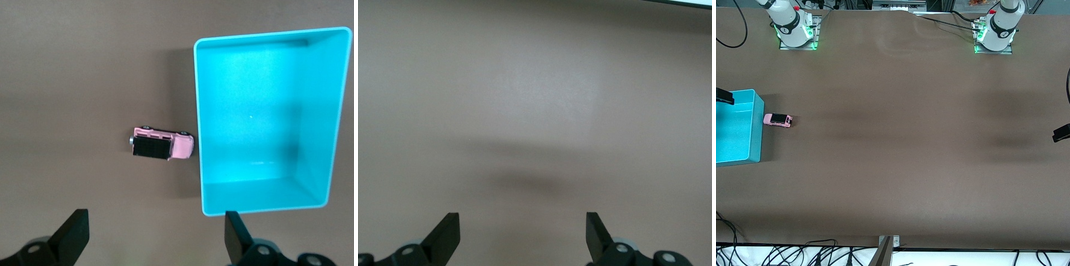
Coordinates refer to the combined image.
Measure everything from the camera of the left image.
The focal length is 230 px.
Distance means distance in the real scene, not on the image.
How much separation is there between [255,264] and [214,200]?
1.304 ft

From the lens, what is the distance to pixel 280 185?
1.687ft

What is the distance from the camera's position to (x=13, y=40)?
16.90 inches

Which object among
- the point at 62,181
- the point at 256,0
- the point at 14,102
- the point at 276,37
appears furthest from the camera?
the point at 62,181

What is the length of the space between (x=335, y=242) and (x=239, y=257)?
0.661 meters

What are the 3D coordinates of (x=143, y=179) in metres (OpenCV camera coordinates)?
(-0.078, 0.106, 0.535)

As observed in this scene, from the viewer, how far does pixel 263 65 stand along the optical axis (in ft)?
1.504

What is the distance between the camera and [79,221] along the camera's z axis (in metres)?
0.135

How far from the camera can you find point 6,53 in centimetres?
43.6

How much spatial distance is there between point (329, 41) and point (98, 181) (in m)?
0.527

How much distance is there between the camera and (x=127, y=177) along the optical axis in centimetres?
53.2

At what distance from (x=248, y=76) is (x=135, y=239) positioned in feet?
1.545

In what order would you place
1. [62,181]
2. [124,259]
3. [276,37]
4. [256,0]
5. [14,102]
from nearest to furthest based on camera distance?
1. [276,37]
2. [256,0]
3. [14,102]
4. [62,181]
5. [124,259]

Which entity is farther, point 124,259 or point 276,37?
point 124,259

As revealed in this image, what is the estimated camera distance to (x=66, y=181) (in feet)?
1.738

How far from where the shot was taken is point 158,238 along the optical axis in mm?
590

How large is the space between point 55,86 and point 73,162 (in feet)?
0.547

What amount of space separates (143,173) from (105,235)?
0.201 metres

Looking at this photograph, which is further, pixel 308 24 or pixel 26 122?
pixel 26 122

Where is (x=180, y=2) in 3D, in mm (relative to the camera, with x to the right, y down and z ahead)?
(6, -237, 419)

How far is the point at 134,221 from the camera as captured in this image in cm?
57.1

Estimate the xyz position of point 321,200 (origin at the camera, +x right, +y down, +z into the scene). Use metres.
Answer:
(0.269, 0.124, 0.434)

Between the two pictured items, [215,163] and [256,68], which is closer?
[256,68]
